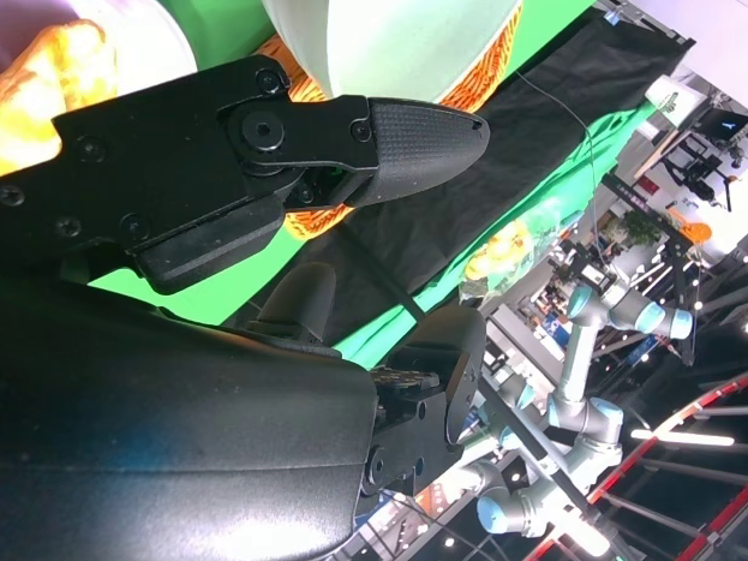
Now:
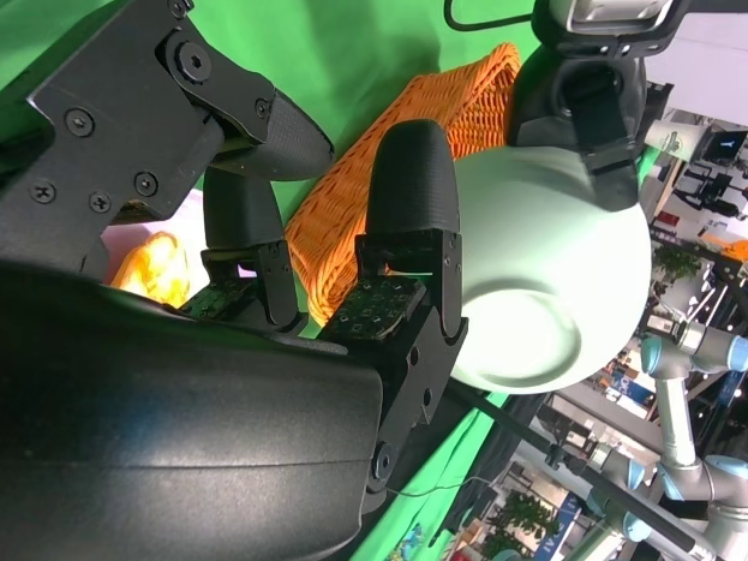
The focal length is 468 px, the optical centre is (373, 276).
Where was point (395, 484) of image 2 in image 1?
hidden
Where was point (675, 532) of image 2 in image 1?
[537, 447]
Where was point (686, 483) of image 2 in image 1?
[566, 414]
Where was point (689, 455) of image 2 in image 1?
[577, 394]
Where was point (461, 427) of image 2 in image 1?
[384, 317]
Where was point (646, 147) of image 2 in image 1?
[645, 100]
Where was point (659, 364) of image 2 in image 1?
[581, 312]
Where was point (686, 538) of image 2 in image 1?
[542, 452]
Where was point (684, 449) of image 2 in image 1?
[575, 388]
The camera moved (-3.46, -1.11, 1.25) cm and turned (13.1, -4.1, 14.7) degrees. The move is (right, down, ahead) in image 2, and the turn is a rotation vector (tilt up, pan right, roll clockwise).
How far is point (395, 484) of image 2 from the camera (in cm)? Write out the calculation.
Match in image 1: hidden, so can't triangulate
Depth ≈ 83.0 cm
